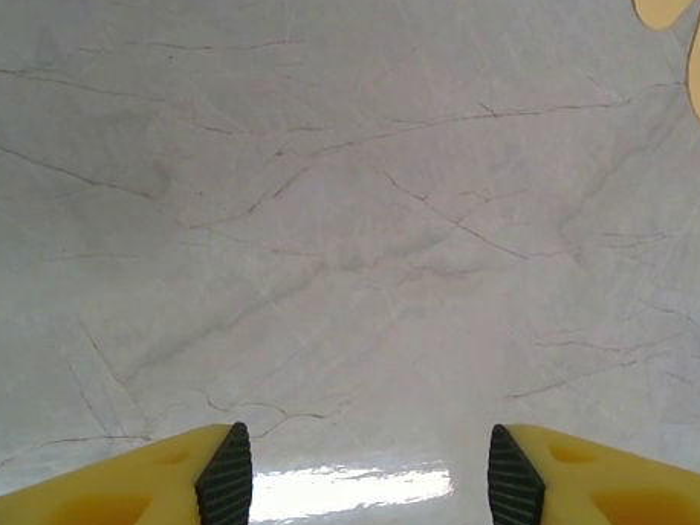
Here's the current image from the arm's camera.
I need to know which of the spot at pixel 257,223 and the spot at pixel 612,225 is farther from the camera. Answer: spot at pixel 612,225
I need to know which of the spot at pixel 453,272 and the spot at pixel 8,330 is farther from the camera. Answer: spot at pixel 453,272
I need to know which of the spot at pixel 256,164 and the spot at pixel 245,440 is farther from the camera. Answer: spot at pixel 256,164
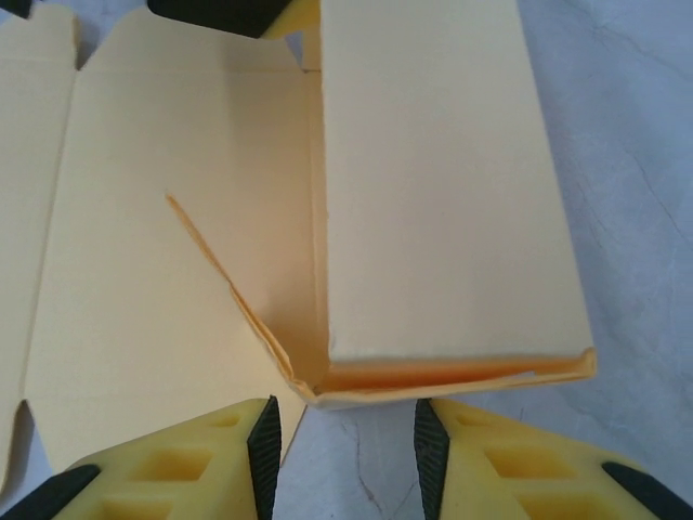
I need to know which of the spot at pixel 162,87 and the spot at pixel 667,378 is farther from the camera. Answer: spot at pixel 162,87
